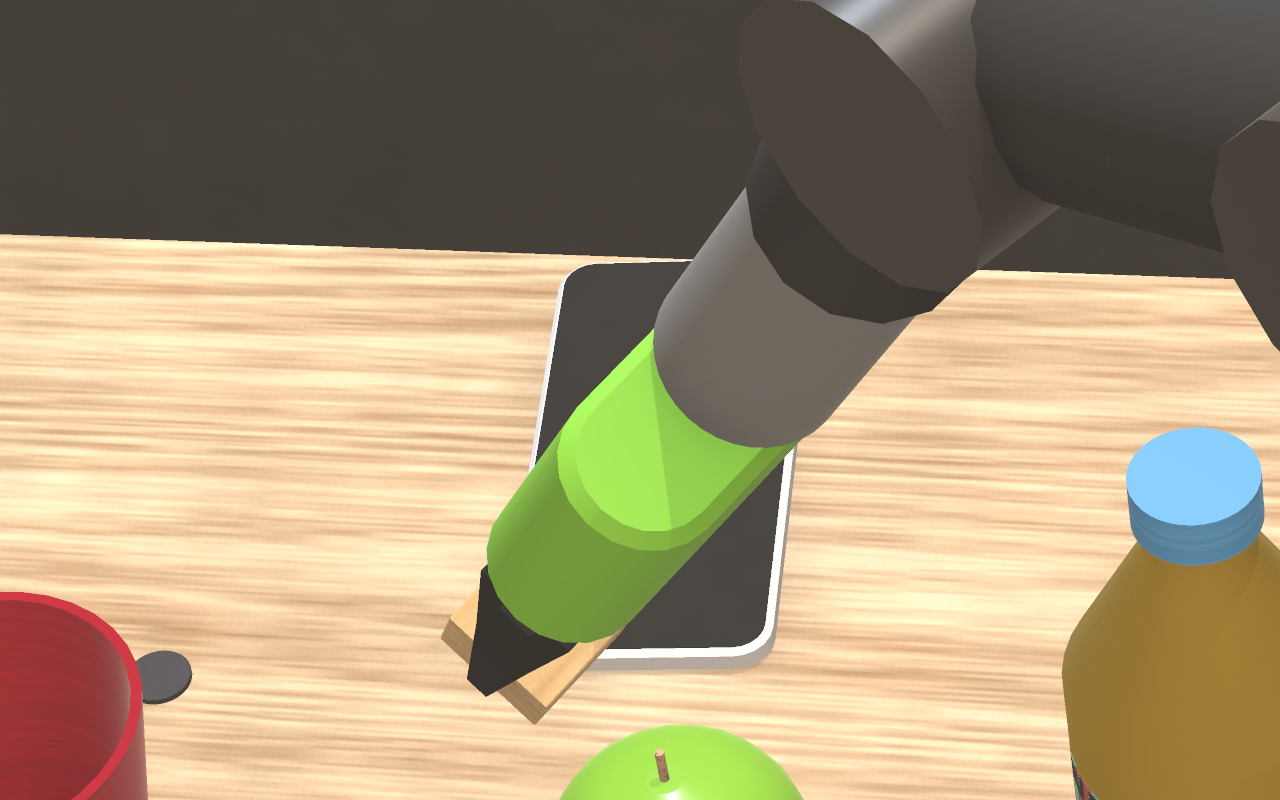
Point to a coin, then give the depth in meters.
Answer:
(163, 676), 1.400 meters

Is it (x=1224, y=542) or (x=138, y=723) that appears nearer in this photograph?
(x=1224, y=542)

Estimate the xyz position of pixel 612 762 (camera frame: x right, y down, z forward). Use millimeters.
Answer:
(-7, 92, 1275)

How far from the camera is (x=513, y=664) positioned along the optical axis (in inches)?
42.77

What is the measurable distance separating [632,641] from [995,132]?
563mm

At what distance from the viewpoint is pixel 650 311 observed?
1.47 m

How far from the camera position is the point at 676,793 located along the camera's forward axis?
1.26 metres

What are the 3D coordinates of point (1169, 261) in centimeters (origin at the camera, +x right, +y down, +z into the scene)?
(18.8, -4.9, 178.8)

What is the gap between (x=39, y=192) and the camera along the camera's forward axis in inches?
73.83

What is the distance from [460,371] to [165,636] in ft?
0.41

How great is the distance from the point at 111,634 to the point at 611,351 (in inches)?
8.33

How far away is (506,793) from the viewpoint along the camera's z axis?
135.5 cm

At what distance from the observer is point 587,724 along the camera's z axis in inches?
53.88

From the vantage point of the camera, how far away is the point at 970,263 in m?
0.84

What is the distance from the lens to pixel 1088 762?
45.52 inches

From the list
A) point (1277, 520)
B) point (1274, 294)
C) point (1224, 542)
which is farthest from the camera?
point (1277, 520)

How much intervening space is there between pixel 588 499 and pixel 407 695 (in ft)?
1.38

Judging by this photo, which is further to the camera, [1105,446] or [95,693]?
[1105,446]
